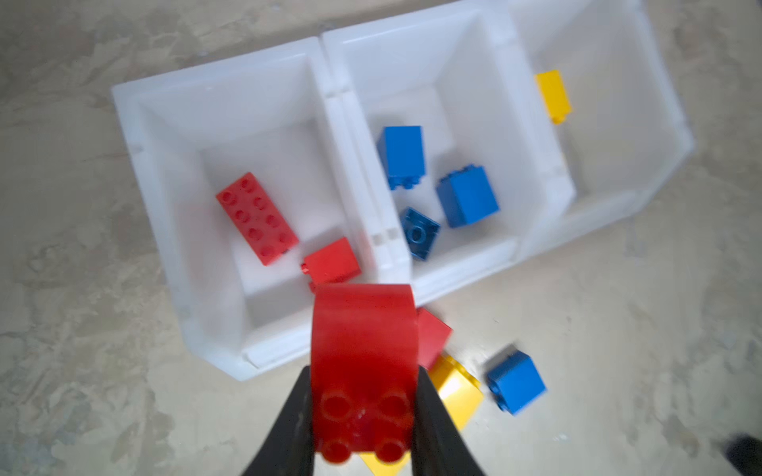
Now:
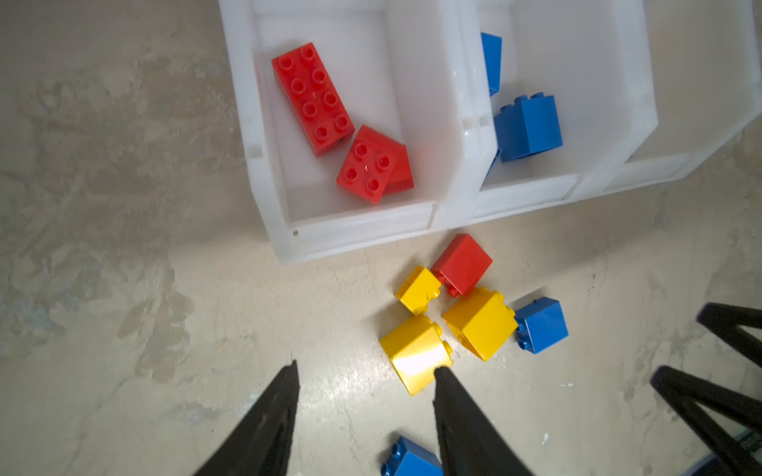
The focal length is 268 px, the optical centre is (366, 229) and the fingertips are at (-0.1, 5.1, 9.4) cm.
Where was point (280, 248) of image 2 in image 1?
[233, 372]
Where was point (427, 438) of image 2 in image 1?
out of view
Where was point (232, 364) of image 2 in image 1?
[215, 470]
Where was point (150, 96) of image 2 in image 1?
[119, 242]
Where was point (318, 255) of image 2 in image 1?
[276, 363]
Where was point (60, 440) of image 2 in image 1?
out of view
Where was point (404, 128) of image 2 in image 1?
[348, 219]
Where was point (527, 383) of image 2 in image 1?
[515, 442]
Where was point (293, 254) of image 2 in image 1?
[249, 372]
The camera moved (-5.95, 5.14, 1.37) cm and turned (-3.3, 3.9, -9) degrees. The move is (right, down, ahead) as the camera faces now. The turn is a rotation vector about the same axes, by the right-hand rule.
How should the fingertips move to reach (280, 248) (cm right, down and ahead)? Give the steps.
Match in image 1: (233, 372)
Lens distortion: small
Corrected for the turn = (233, 372) rotated by (3.3, -3.9, 9) degrees = (193, 334)
Disparity in x = 193 - 280 = -87 px
Pixels from centre = 193 - 366 = -173 px
Depth = (focal length × move right - pixels from centre × move ahead) / disparity = (268 × (-5.95) - (-173) × 1.37) / (-87) = (-1594.6 - (-237.01)) / (-87) = -1357.59 / (-87) = 15.6 cm
Right of the camera = (x - centre x) × depth / focal length = (280 - 366) × 15.6 / 268 = -5.0 cm
Down from the camera = (y - centre y) × depth / focal length = (248 - 229) × 15.6 / 268 = 1.1 cm
From the fingertips = (right, down, depth) - fingertips = (-5.0, 1.1, 15.6) - (-0.1, 5.1, 9.4) = (-4.9, -4.0, 6.2) cm
Is that point where the fingertips would close? no
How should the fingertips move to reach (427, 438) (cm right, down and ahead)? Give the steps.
Match in image 1: out of view, so can't triangulate
Depth by eye ≈ 22.6 cm
Right of the camera ≈ 5.1 cm
Down from the camera ≈ 16.5 cm
From the fingertips = (right, down, depth) - fingertips = (5.1, 16.5, 22.6) - (-0.1, 5.1, 9.4) = (5.2, 11.4, 13.2) cm
Is that point where the fingertips would close? no
